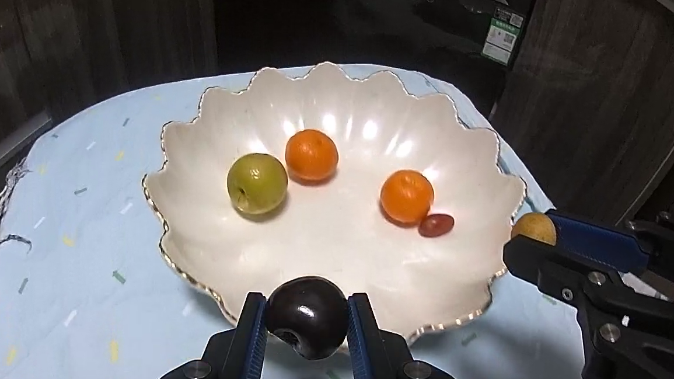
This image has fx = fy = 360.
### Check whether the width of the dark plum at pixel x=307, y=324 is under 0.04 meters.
yes

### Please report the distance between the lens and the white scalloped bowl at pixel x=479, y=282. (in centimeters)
20.7 centimeters

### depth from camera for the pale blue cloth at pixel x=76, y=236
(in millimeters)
269 millimeters

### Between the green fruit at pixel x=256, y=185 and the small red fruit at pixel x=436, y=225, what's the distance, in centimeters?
14.5 centimeters

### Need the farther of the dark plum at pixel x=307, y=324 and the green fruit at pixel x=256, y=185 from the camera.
the green fruit

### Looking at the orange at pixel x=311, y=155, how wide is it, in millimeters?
46 millimeters

